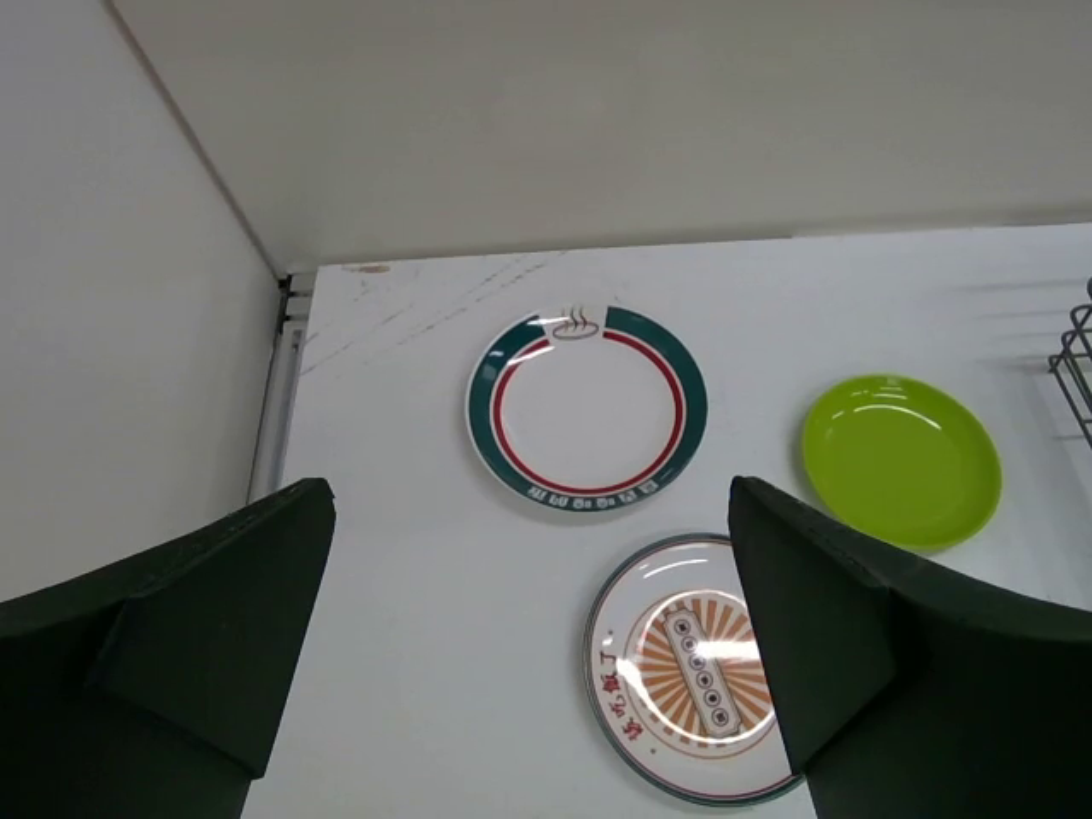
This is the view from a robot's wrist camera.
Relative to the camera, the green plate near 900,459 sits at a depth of 53.3 centimeters.
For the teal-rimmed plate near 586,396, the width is 20.2 centimeters.
